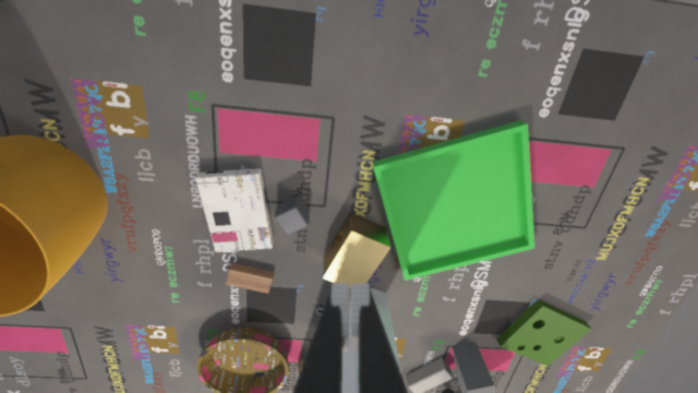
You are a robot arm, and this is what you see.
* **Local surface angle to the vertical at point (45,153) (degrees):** 7
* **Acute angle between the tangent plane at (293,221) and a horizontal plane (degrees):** 0
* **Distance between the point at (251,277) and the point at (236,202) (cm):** 9.1
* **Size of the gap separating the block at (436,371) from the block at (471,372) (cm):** 0.7
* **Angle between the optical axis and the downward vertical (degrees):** 28
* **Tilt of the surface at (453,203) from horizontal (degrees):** 0
